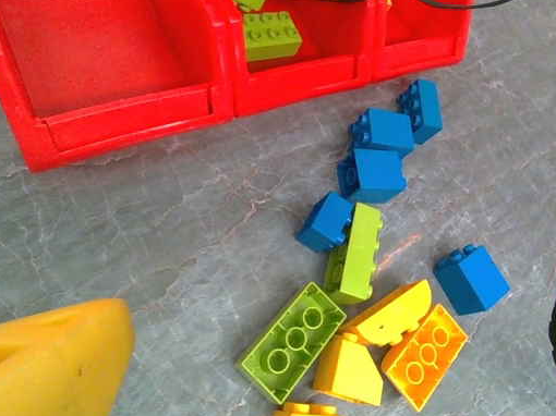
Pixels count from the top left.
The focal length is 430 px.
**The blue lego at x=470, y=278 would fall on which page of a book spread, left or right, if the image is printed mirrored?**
Left

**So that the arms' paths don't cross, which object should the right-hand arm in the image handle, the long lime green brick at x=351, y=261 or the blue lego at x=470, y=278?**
The blue lego

